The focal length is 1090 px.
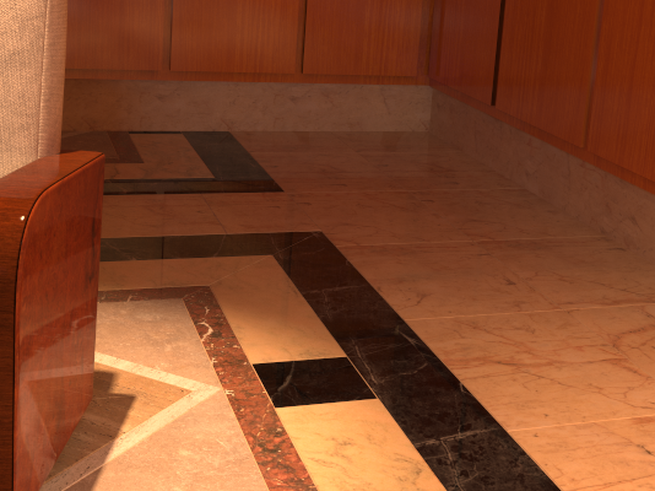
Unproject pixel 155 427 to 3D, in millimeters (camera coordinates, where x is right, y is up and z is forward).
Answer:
(-359, -379, 2389)

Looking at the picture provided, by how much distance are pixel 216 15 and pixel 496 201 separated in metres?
1.64

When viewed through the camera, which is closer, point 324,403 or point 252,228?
point 324,403

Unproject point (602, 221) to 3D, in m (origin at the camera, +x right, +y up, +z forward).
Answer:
(1.01, 0.08, 3.95)

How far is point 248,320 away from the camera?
2976 mm

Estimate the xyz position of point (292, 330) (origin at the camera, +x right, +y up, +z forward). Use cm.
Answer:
(-9, -22, 293)

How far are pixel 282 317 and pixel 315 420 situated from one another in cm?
60

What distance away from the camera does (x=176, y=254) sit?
3.46 meters

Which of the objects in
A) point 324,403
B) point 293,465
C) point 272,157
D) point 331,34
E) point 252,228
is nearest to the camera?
point 293,465

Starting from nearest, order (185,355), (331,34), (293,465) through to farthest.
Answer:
(293,465), (185,355), (331,34)

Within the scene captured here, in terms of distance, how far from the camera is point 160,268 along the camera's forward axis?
334 centimetres

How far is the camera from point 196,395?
8.33ft

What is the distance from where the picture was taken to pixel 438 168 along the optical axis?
4.77m

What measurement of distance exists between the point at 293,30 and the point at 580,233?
188 centimetres

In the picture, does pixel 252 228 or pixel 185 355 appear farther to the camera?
pixel 252 228

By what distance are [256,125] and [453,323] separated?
2.47m

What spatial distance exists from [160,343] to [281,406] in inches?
17.8

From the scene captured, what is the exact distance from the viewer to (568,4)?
401 cm

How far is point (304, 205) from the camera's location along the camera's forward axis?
13.4 feet

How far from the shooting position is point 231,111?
5.21 meters

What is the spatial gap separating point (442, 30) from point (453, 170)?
2.72 ft

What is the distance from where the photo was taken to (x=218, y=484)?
2.18 meters

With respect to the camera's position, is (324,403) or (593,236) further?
(593,236)
